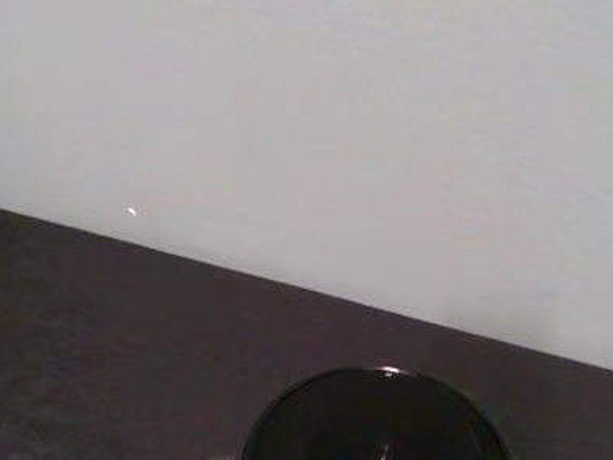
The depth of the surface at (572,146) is 23.5 cm.
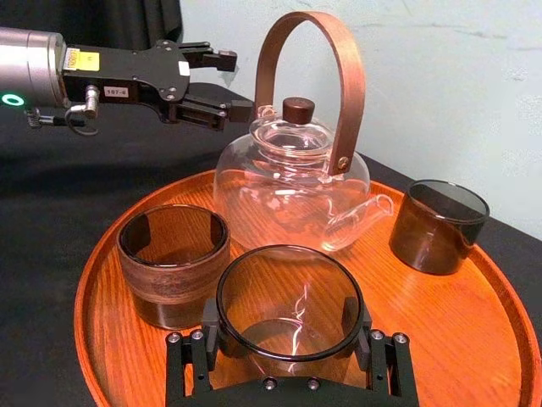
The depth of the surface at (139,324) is 22.6 cm.
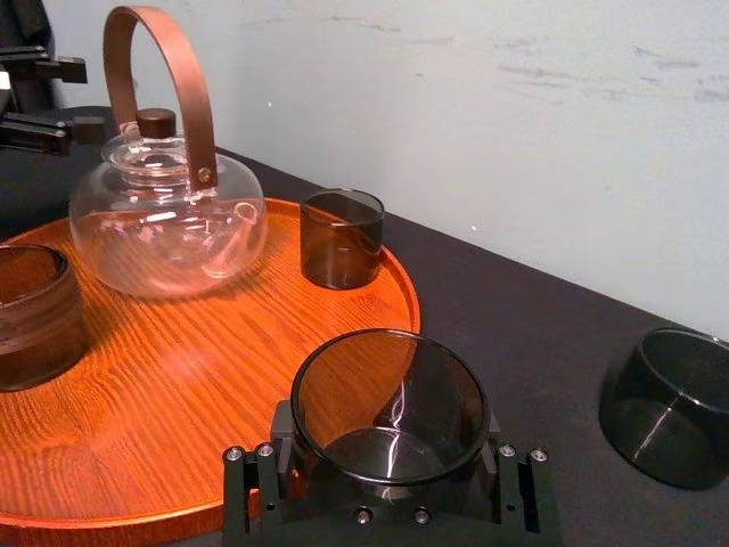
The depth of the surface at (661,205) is 34.9 cm.
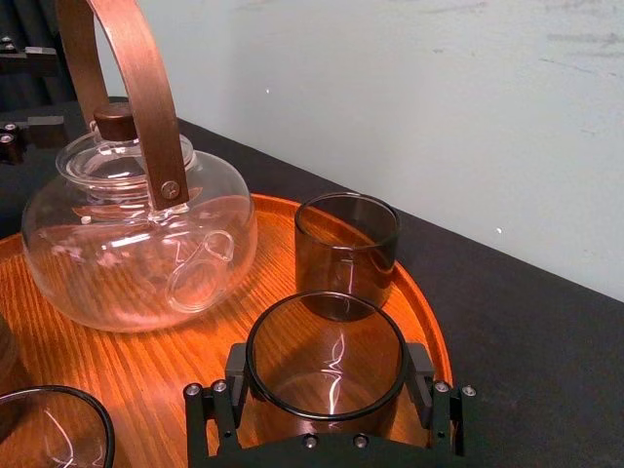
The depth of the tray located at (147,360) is 22.2 cm.
